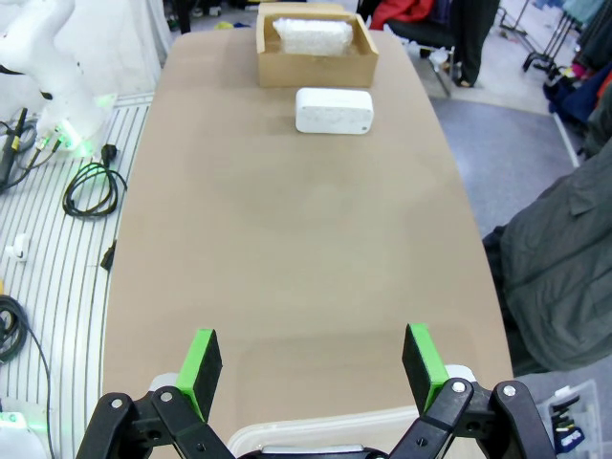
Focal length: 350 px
From the viewpoint of this photo, the table located at 311,367 is 43.4 centimetres away.
Of the box located at 313,35 and the surface at 311,276, the more remote from the camera is the box located at 313,35.
Of the surface at 510,14 and the surface at 315,194, the lower depth value goes to the surface at 315,194.
The range from the camera to the surface at 351,14 is 70.8 centimetres.
As for the surface at 345,60 and the surface at 478,29, the farther away is the surface at 478,29.
The segment joining the box located at 313,35 and the table located at 311,367 has a length of 65.8 centimetres.
